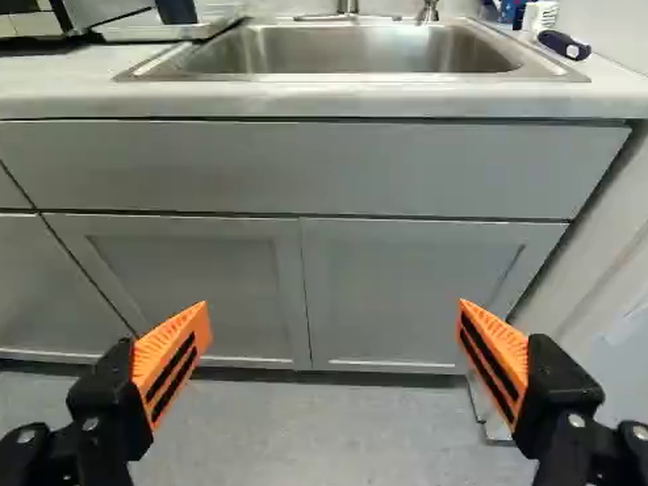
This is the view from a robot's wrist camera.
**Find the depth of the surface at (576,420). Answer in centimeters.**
10.6cm

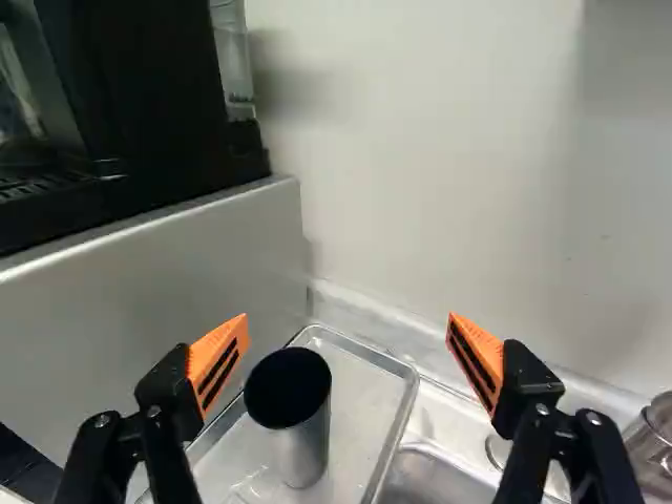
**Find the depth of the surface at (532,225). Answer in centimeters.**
30.9cm

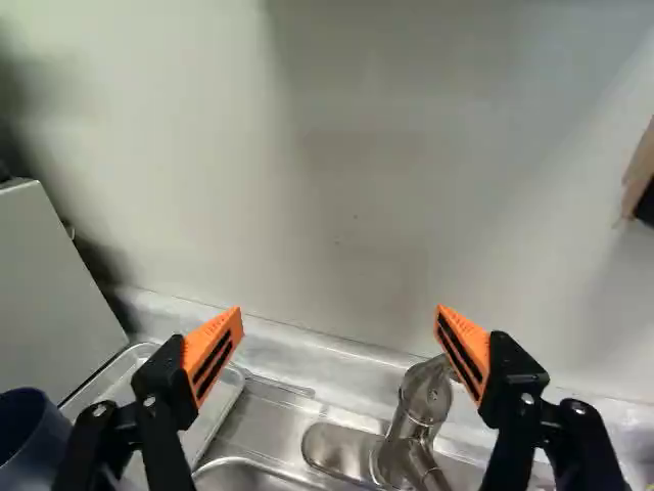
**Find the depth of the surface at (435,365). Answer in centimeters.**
20.7cm

